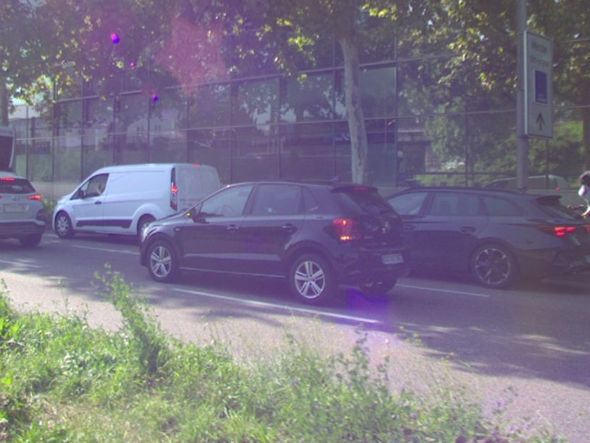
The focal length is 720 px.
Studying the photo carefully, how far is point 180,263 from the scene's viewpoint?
9.81 m

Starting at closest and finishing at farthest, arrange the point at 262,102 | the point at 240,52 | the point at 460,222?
the point at 460,222
the point at 240,52
the point at 262,102

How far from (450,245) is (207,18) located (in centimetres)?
1130

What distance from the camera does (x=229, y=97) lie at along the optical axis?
119 ft

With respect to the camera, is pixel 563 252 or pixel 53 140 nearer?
pixel 563 252

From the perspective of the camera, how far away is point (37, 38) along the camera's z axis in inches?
876

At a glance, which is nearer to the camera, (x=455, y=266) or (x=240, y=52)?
(x=455, y=266)

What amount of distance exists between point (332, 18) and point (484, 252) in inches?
267

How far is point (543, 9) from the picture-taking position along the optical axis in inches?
606

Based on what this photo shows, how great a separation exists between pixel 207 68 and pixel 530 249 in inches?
467

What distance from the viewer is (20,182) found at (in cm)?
1416

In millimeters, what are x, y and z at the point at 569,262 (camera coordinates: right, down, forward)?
(3612, 504, 10413)

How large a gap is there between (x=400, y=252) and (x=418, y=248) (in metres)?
0.51

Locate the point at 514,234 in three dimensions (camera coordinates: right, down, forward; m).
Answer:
(3.01, 0.14, 10.71)

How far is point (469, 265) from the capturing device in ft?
36.3

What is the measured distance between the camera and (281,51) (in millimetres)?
21946

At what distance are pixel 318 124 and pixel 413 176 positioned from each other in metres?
4.41

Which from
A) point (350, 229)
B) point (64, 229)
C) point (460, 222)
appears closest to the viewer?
point (350, 229)

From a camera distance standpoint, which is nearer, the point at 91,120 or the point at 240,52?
the point at 240,52

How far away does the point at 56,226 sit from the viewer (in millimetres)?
17095

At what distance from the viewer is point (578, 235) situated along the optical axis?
34.8 ft

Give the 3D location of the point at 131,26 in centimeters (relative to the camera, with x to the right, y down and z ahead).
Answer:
(-527, -613, 2259)

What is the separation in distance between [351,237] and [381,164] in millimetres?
31793
